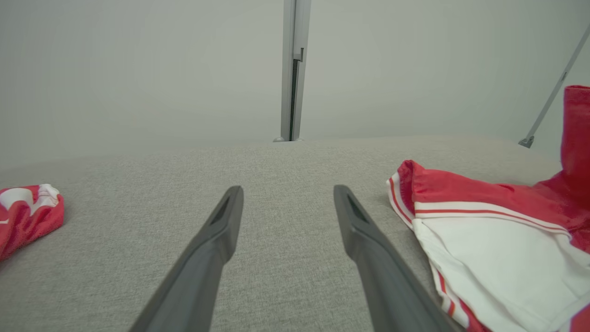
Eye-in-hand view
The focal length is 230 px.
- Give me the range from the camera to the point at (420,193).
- 22.5 centimetres
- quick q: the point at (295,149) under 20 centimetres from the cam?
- No
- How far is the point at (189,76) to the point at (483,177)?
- 66.9 centimetres
